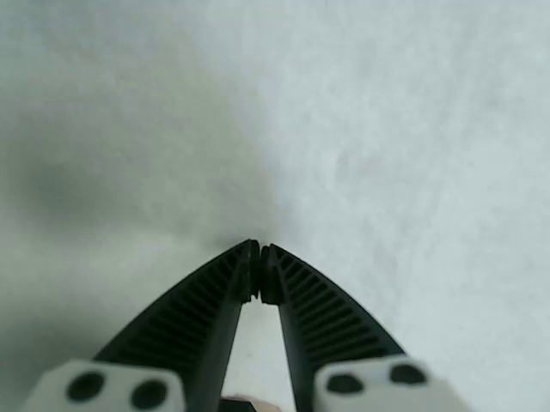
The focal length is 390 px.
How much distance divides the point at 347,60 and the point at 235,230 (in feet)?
0.213

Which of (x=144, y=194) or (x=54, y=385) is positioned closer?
(x=54, y=385)

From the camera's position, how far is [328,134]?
12.0 cm

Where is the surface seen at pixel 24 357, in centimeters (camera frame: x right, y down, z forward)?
(-10.2, 6.5, 16.1)

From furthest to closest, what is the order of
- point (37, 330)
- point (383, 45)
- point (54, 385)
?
1. point (37, 330)
2. point (383, 45)
3. point (54, 385)

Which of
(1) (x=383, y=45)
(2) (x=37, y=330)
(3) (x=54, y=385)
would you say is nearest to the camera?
(3) (x=54, y=385)

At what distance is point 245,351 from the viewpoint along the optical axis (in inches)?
6.28

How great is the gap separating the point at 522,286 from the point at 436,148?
0.214 ft

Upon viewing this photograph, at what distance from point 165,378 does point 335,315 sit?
42 mm

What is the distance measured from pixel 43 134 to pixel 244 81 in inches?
2.56

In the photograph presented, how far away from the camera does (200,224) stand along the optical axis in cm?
13.3

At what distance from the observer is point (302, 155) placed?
123 millimetres

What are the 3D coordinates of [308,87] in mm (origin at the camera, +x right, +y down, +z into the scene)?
(11, -33, 115)

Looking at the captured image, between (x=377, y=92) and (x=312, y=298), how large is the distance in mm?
62

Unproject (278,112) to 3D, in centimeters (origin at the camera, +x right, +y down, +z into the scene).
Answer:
(0.2, -2.7, 11.8)

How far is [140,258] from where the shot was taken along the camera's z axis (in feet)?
0.458

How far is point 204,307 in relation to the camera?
9.6 centimetres

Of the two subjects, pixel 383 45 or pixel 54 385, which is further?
pixel 383 45

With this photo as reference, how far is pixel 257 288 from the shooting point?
0.126 m

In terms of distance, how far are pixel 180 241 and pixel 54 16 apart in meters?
0.076

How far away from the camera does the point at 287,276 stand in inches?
4.36

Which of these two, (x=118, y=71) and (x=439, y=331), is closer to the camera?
(x=118, y=71)

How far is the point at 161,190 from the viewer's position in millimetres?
128
